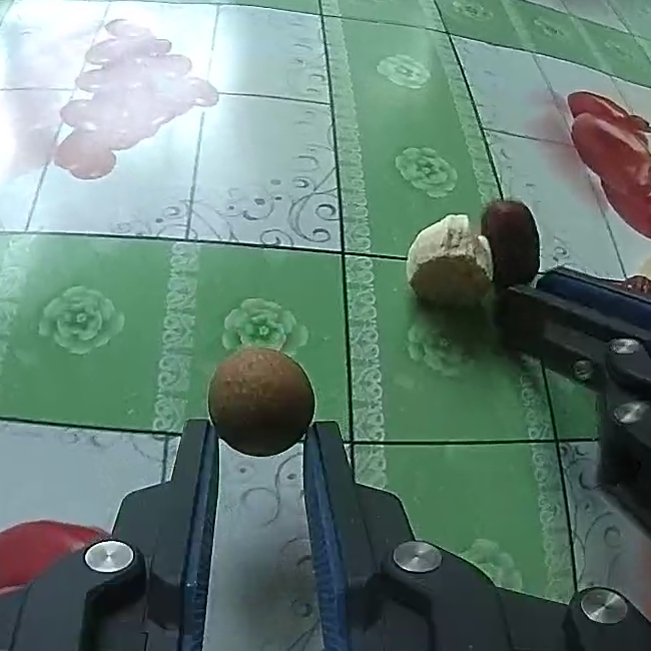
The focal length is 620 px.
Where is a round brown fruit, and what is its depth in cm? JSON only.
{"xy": [261, 399], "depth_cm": 12.0}
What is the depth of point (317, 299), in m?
0.176
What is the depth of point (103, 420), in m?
0.150
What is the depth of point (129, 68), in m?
0.225
